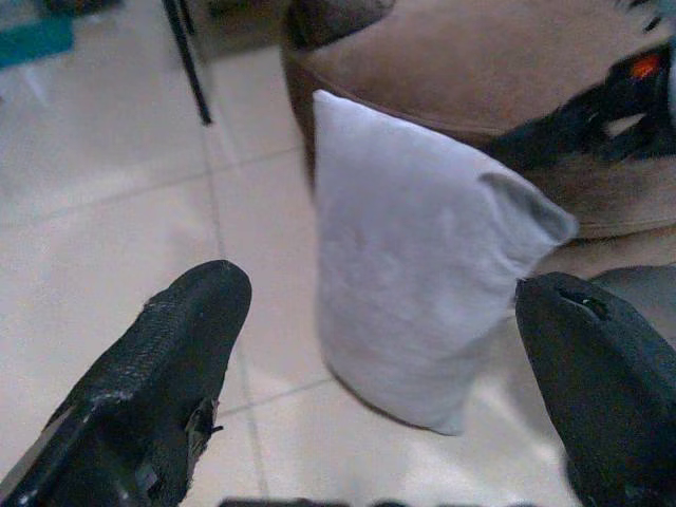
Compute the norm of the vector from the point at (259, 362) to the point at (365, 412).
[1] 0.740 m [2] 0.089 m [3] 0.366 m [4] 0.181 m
[4]
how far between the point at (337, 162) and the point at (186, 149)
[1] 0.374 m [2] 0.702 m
[2]
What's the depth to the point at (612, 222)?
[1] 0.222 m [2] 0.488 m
[2]
